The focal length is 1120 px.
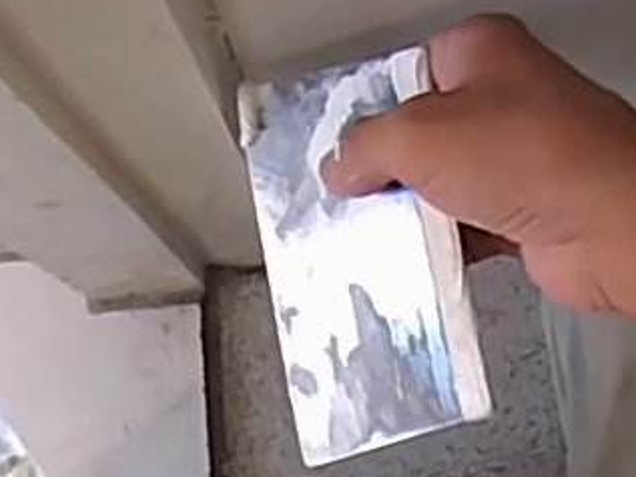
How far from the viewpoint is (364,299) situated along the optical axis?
1.299 ft

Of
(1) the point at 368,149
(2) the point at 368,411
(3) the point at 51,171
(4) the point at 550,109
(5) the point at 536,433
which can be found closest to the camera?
(4) the point at 550,109

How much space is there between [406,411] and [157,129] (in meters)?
0.15

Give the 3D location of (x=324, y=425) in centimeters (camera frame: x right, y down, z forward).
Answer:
(0.2, 7.0, 41.7)

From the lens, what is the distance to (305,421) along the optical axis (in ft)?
1.39

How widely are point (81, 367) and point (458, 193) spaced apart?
17.26 inches

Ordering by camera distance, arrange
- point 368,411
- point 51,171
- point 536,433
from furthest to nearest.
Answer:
point 536,433 > point 51,171 > point 368,411

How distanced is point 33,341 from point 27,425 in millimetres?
53

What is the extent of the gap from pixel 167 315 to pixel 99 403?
0.07 meters

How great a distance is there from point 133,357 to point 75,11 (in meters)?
0.40

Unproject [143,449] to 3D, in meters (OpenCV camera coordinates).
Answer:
(-0.107, 0.130, 0.692)

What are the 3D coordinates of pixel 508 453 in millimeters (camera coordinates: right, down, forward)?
(118, 134, 693)

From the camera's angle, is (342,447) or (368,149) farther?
(342,447)

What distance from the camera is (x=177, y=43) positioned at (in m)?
0.36

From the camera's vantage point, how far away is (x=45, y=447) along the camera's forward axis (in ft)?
2.30

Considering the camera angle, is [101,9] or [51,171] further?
[51,171]

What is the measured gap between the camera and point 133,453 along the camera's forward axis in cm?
69.3

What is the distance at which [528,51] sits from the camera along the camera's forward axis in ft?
1.13

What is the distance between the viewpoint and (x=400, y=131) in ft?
1.11

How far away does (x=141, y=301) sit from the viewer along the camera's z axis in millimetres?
713

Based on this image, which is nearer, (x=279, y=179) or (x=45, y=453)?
(x=279, y=179)

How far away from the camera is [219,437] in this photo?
695 millimetres

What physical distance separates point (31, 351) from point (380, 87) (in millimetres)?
407
